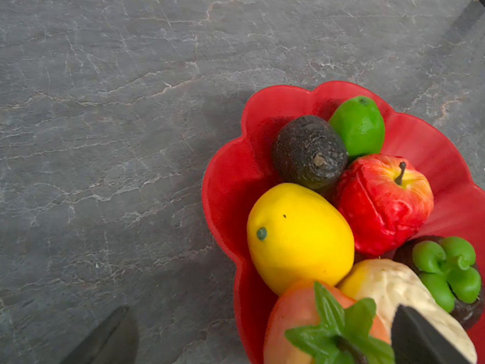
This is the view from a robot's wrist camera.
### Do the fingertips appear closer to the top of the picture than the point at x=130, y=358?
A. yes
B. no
A

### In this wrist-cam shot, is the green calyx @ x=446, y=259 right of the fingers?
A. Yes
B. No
A

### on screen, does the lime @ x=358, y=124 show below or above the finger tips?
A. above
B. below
A

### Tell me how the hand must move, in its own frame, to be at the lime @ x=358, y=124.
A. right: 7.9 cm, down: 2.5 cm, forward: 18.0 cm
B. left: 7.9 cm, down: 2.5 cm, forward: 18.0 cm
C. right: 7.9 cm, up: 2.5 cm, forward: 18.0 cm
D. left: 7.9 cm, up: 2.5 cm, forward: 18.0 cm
A

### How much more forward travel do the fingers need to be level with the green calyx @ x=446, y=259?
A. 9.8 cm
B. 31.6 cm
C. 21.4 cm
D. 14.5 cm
A

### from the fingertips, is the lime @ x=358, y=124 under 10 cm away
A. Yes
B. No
B

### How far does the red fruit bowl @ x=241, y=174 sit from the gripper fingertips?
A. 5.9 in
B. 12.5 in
A

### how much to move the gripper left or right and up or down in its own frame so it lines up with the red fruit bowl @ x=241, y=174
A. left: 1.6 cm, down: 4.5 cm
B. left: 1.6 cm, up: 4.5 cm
A

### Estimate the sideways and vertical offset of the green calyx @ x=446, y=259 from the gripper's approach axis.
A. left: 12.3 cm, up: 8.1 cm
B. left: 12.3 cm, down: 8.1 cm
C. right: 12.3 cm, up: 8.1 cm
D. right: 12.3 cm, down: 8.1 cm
D

